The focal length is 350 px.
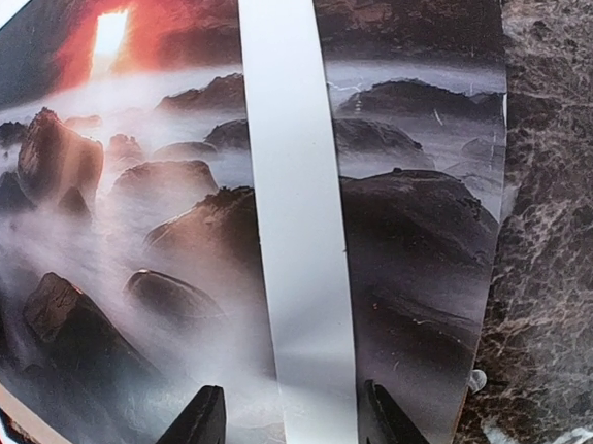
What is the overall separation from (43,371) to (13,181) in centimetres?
10.7

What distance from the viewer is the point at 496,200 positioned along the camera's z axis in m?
0.084

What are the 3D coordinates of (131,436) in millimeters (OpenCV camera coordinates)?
(-76, 99, 130)

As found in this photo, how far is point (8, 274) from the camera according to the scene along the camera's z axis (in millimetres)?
157

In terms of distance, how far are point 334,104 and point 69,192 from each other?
4.67 inches

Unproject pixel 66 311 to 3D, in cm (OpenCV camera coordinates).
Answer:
(-10.8, 4.2, 13.9)

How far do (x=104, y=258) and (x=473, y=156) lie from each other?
135 mm

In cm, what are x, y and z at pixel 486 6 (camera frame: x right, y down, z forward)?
(5.6, -6.3, 8.0)

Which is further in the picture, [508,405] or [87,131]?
[87,131]

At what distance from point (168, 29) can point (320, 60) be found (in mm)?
63

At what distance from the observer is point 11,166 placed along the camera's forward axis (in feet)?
0.495

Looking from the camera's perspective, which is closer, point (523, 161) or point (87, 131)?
point (523, 161)

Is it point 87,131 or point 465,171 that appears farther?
point 87,131

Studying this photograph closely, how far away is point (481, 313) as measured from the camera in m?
0.085

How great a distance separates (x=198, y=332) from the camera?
113 mm

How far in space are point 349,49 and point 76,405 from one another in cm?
20.1

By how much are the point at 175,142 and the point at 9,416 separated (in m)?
0.262

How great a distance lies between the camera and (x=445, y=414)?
0.089m

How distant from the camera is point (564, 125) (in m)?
0.078

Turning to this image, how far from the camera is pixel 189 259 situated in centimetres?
11.3

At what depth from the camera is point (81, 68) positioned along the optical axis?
0.425ft
